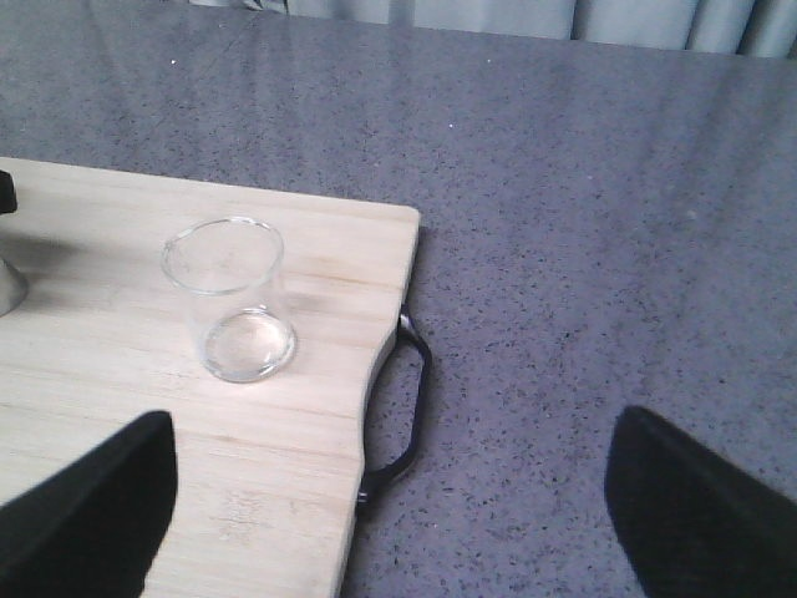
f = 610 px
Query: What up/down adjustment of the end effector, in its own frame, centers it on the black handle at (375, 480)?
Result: Move the gripper 9.3 centimetres down.
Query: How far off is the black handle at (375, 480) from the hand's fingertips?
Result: I estimate 14.4 centimetres.
